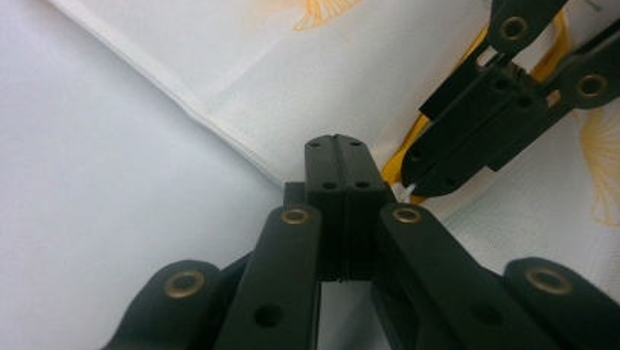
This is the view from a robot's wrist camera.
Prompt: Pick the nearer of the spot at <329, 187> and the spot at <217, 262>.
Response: spot at <329, 187>

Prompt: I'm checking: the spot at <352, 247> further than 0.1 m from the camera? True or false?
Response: false

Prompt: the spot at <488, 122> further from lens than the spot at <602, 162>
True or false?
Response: false

